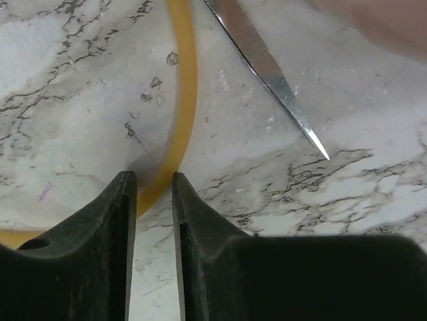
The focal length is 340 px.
Query: So how far away from us is the tube at (x=187, y=90) in this picture? [meters] Tell me briefly.
Result: The tube at (x=187, y=90) is at a depth of 0.138 metres.
Query: side-to-side offset of the tube at (x=187, y=90) from fingertips
[meters] Answer in a sentence.
Result: Relative to the jaws, the side-to-side position of the tube at (x=187, y=90) is 0.014 metres to the right.
